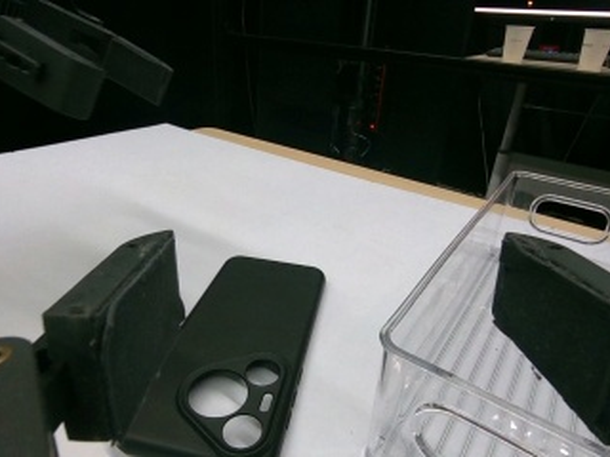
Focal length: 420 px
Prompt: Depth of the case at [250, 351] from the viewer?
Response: Roughly 0.233 m from the viewpoint.

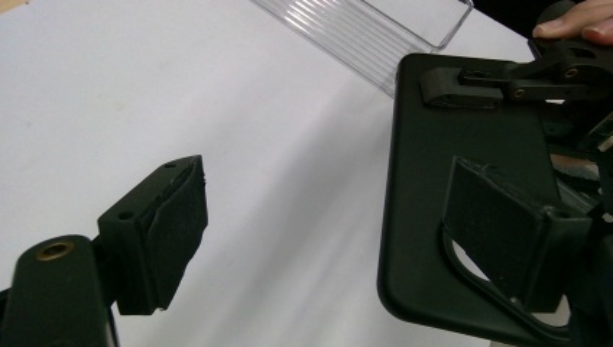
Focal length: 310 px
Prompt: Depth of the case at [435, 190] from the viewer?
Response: Roughly 0.146 m from the viewpoint.

